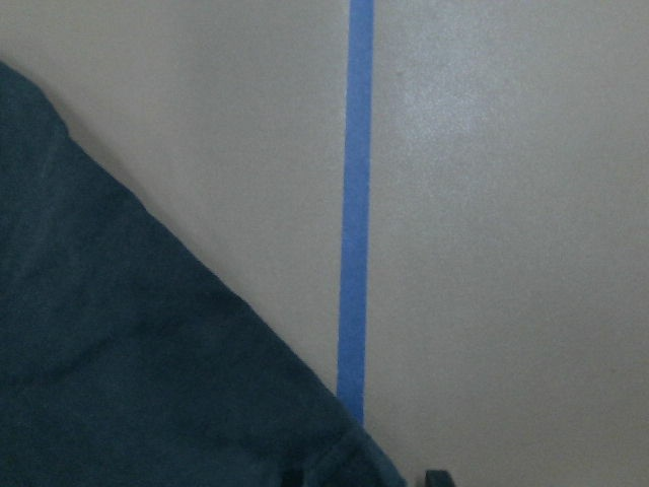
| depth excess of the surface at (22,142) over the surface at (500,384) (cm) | 3.0 |
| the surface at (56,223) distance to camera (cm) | 18.3 |
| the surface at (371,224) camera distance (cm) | 17.7 |
